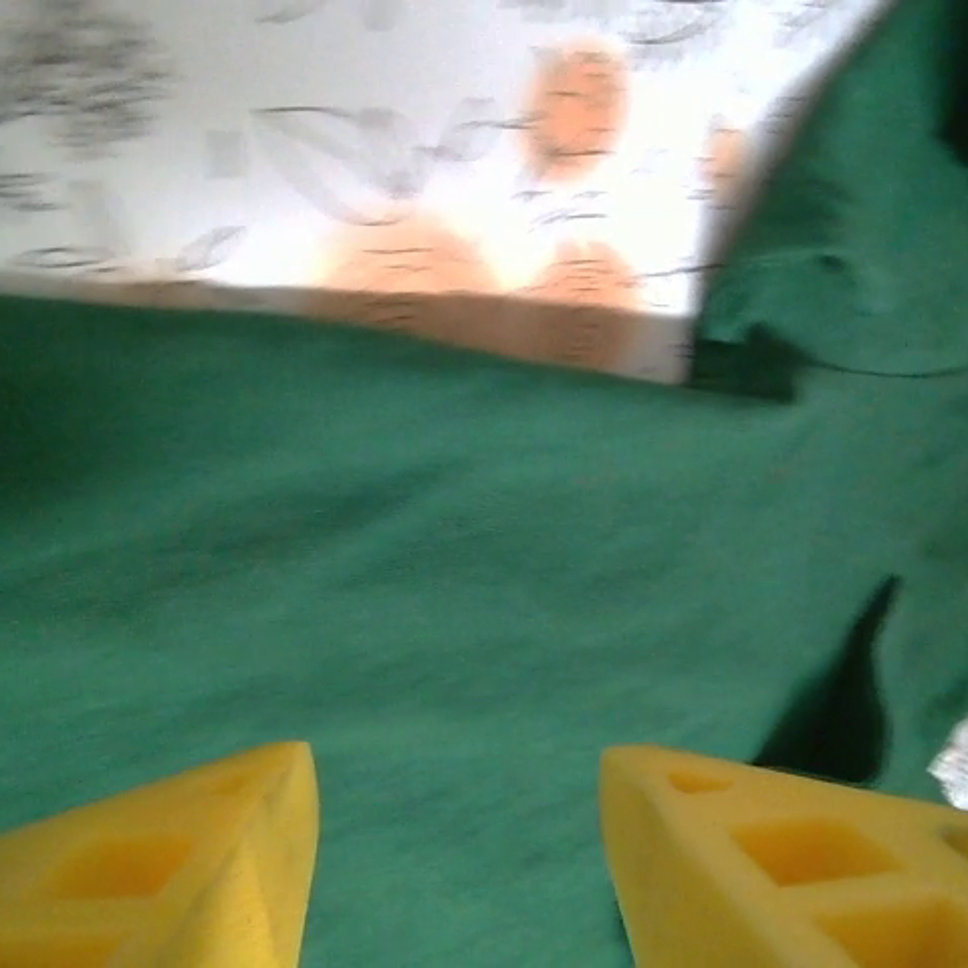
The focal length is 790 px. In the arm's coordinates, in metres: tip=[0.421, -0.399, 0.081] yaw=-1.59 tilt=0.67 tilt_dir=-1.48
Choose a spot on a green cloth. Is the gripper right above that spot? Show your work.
Green cloth: at (140, 545)
Where the gripper would land: (294, 599)
Error right in the picture ≈ -0.022 m
Error up in the picture ≈ 0.018 m
Picture right, in the arm's axes = (cos(yaw), sin(yaw)) = (cos(-1.59), sin(-1.59)) = (-0.019, -1.000)
Picture up, in the arm's axes = (-sin(yaw), cos(yaw)) = (1.000, -0.019)
Move = error right * picture right + error up * picture up = -0.022 * (-0.019, -1.000) + 0.018 * (1.000, -0.019) = (0.018, 0.022) m
New position = tip + move = (0.421, -0.399) + (0.018, 0.022) = (0.439, -0.377) m
Length of the move = sqrt(0.018^2 + 0.022^2) = 0.028 m
Lined up (within 0.02 m)? 0.028 >= 0.02, so no
